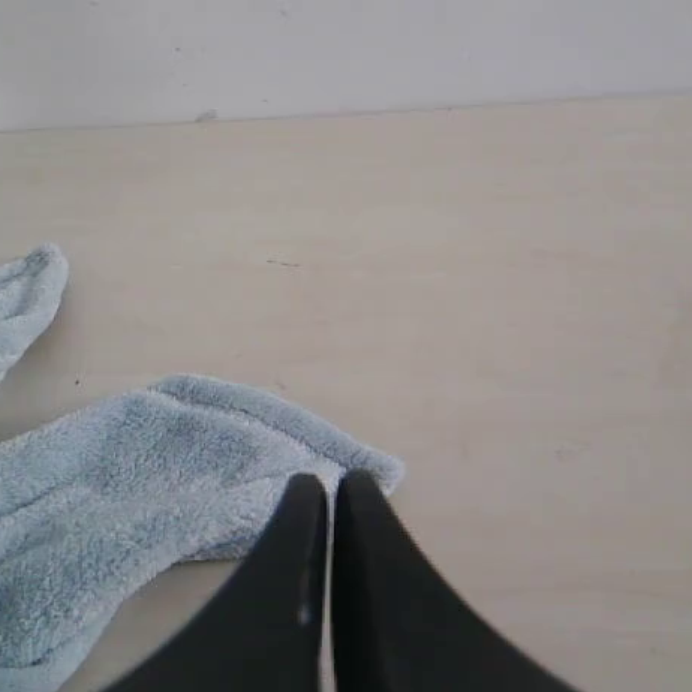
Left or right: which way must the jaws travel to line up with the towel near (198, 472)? From what I can see, left.
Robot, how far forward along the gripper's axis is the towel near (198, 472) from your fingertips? Close to 6.9in.
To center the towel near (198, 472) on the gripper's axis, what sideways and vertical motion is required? The gripper should go 2.2in left and 3.8in down.
